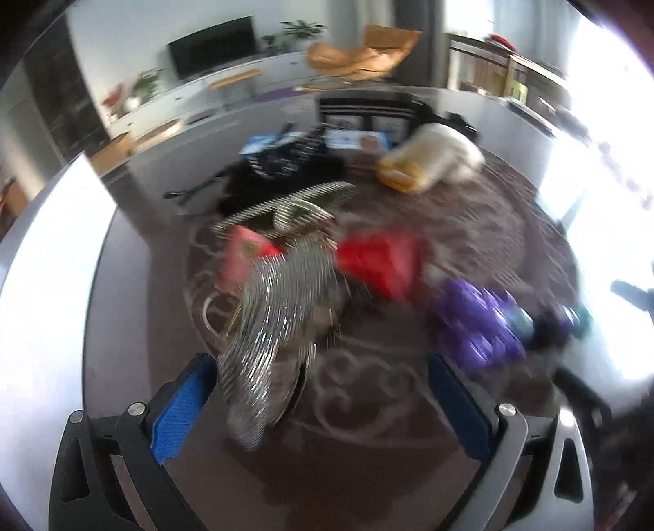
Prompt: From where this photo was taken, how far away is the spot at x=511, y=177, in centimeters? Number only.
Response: 20.4

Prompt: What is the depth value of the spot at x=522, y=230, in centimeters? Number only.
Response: 16.3

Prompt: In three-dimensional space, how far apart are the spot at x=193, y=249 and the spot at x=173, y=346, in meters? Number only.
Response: 0.080

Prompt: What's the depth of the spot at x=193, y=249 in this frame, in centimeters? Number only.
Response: 18.1

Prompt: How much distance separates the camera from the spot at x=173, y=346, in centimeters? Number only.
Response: 13.9

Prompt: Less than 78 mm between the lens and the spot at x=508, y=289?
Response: nope

